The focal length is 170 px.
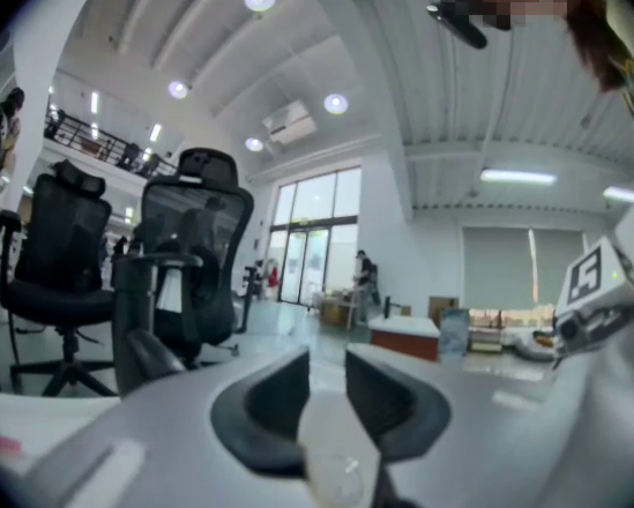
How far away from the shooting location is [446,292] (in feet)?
9.610

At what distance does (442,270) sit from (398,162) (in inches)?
94.94

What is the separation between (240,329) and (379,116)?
6.846ft

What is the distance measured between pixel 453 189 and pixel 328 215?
3.074 m

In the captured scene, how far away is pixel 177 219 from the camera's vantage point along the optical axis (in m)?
0.607

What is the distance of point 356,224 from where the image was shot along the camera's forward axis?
13.997 ft

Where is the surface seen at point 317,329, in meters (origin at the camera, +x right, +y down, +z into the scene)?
(-0.011, 1.428, 3.104)

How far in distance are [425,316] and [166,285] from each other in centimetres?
391.7

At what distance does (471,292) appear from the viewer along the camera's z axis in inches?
106.09

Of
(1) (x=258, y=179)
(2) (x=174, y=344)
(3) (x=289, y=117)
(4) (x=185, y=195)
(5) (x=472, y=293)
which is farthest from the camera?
(1) (x=258, y=179)

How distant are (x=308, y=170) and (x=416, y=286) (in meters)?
4.553

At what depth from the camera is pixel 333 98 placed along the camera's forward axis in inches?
129.41

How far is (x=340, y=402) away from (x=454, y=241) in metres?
3.980

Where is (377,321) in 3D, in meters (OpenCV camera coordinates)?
(0.385, 0.438, 1.034)

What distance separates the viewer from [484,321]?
2.385 meters

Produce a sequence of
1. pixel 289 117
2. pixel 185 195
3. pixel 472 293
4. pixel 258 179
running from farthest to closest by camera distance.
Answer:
pixel 258 179 → pixel 289 117 → pixel 472 293 → pixel 185 195

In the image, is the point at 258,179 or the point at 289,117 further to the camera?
the point at 258,179

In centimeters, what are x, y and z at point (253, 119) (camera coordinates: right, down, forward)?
(-188.8, -392.0, 424.3)

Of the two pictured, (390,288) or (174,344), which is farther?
(390,288)

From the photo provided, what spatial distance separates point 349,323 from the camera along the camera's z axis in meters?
3.053

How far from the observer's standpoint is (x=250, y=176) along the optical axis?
19.052 ft

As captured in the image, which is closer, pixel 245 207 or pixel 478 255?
pixel 245 207

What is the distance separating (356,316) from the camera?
10.407 feet
